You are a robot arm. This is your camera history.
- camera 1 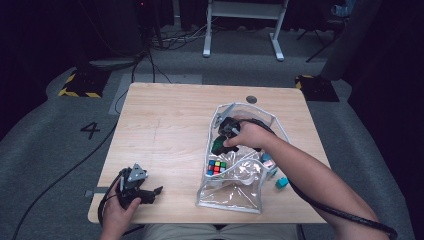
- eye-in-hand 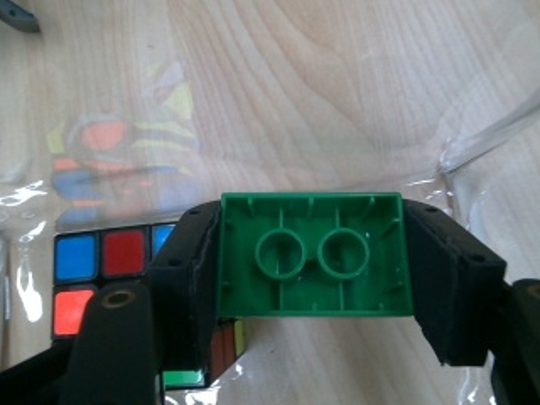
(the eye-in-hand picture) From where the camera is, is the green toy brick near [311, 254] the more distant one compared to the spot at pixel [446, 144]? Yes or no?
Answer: no
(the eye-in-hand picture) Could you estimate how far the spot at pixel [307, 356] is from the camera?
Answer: 166 mm or so.
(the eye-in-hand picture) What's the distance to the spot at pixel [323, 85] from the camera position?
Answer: I'd estimate 194 mm.
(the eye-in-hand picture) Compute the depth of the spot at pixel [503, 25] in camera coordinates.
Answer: 190 mm, roughly.
